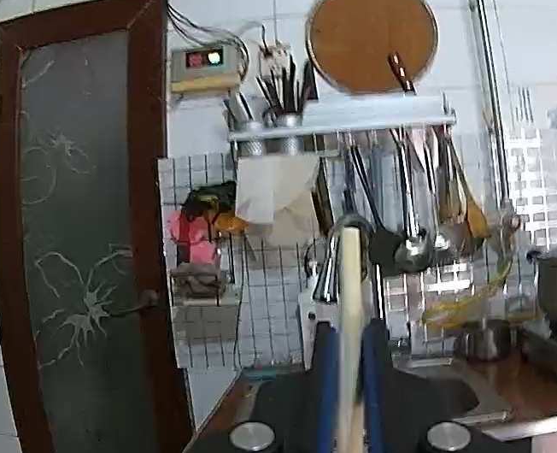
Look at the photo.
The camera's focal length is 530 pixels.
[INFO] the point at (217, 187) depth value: 1.36 metres.
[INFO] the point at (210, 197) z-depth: 1.36 metres.
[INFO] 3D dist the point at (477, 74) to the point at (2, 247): 1.57 metres.
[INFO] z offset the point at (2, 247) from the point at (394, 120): 0.21 metres.
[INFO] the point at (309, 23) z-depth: 1.43 metres.
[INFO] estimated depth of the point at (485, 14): 1.37 metres.
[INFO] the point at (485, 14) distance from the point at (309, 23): 0.52 metres.
